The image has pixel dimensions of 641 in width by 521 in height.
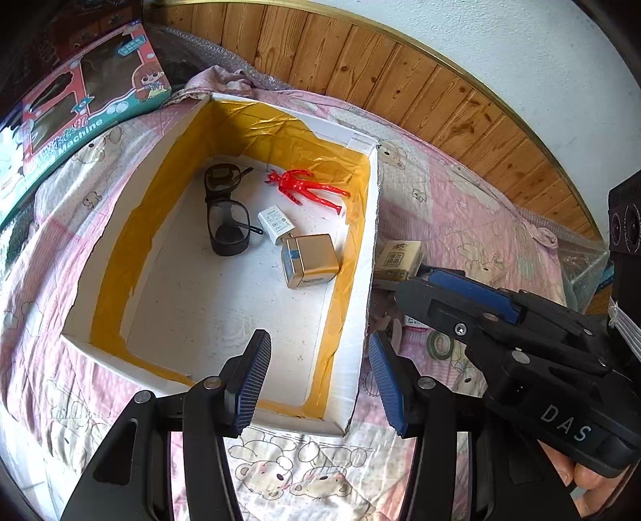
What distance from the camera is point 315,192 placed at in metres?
0.352

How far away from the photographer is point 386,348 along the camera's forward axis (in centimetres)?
10.4

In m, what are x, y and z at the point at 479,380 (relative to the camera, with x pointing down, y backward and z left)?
(0.184, -0.322, -0.269)

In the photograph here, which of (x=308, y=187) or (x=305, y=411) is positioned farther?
(x=308, y=187)

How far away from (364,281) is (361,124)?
427 mm

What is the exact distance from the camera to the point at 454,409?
0.062 meters

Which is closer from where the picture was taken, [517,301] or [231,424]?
[231,424]

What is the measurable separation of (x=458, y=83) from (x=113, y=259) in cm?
63.3

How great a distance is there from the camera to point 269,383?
247 mm

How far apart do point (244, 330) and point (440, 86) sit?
1.878 ft

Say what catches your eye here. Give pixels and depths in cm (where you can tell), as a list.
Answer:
- gold box [310, 261]: 26.3 cm
- dark glasses [226, 216]
- white charger [275, 223]: 29.6 cm
- container [362, 304]: 18.1 cm

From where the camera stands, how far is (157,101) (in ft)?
0.941

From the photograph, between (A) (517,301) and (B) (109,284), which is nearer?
(A) (517,301)

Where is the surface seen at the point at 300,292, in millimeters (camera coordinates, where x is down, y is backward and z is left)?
(25, -296, 24)

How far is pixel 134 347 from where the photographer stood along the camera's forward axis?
21.3cm

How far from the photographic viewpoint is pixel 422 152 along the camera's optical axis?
1.628 ft

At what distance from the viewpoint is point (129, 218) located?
17.9 cm

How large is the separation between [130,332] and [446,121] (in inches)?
27.23
